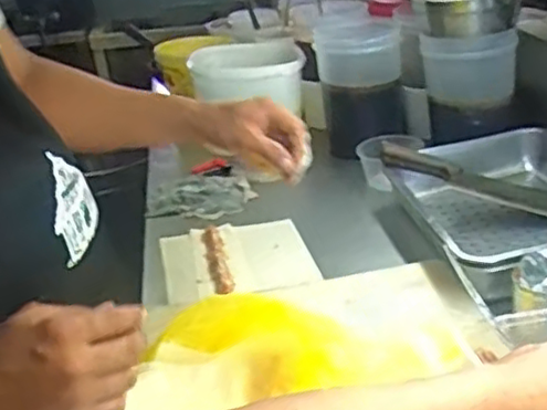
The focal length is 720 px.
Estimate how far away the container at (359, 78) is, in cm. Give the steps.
Opposite edges: (344, 16), (354, 158)
Real size ≈ 28.5 cm
Size in pixels = sqrt((354 - 344)^2 + (158 - 16)^2) = 142 px
Depth = focal length * real size / size in pixels = 720 * 28.5 / 142 = 144.5 cm
